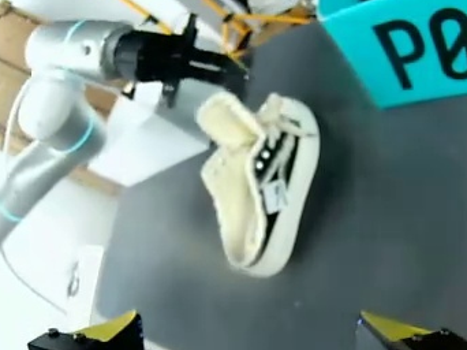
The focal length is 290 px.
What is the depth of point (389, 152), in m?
0.311
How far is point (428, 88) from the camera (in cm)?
27.3
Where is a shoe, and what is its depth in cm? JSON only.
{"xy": [257, 175], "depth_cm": 32.3}
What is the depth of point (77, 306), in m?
1.208
